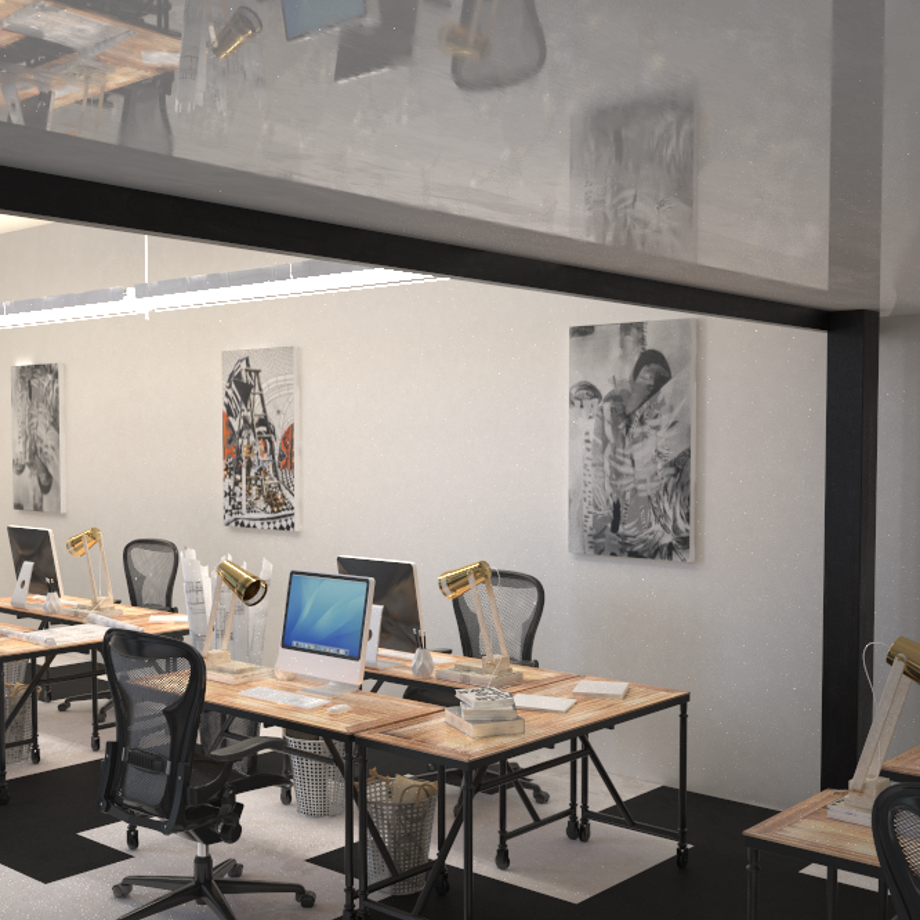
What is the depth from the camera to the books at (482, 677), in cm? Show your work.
Edges: (434, 672), (522, 679)
Actual size across the line of sight: about 37.5 cm
Size in the image = sqrt((522 - 434)^2 + (679 - 672)^2) = 88 px
Focal length: about 1220 px
Distance from the camera = focal length * actual size / size in the image = 1220 * 37.5 / 88 = 519.9 cm
